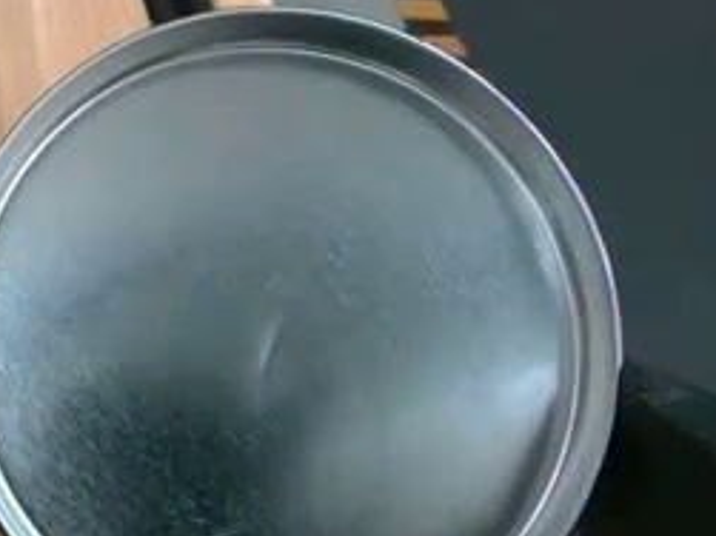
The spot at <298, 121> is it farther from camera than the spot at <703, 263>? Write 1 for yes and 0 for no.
0
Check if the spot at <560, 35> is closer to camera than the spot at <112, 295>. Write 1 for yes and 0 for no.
0
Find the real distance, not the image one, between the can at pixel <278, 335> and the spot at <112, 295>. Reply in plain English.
A straight line from the can at pixel <278, 335> to the spot at <112, 295> would be 0.016m long.
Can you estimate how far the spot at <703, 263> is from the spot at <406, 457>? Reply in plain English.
The estimated distance from the spot at <703, 263> to the spot at <406, 457> is 1.253m.
